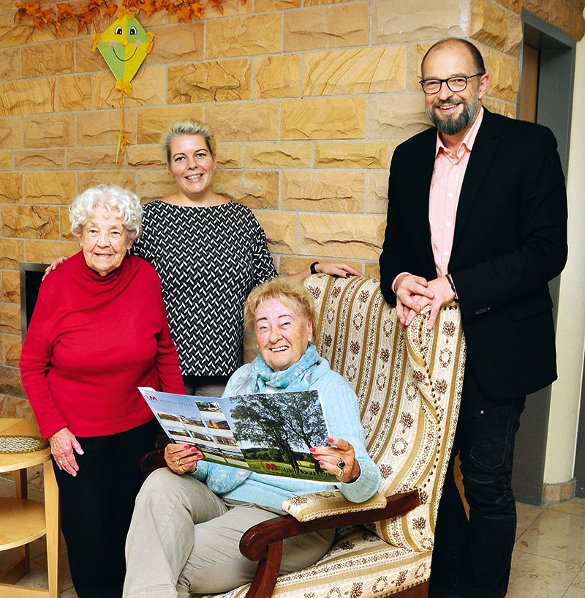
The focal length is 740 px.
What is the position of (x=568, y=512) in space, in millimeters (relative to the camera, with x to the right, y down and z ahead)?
(1216, 941, 3266)

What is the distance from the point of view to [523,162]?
2.02 meters

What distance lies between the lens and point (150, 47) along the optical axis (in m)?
3.02

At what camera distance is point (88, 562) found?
7.51 feet

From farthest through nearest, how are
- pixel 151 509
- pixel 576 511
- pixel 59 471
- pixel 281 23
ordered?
1. pixel 576 511
2. pixel 281 23
3. pixel 59 471
4. pixel 151 509

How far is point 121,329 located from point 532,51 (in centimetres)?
206

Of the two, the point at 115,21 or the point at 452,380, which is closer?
the point at 452,380

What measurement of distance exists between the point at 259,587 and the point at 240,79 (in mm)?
1880

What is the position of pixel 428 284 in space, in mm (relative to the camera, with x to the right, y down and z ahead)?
(370, -40, 2023)

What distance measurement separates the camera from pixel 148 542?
5.83ft

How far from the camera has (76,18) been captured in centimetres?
320

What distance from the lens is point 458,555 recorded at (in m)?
2.39

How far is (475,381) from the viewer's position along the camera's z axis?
82.4 inches

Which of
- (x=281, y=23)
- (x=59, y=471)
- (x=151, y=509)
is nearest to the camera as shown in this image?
(x=151, y=509)

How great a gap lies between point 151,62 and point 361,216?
1.14 meters

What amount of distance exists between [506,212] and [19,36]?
249 cm

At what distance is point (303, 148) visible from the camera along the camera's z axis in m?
2.71

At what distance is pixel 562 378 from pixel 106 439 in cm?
203

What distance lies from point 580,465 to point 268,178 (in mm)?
1940

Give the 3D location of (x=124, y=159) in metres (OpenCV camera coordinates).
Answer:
(-0.71, -0.59, 3.15)

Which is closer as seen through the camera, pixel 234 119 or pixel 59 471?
pixel 59 471

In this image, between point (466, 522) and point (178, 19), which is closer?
point (466, 522)

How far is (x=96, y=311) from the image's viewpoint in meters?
2.26
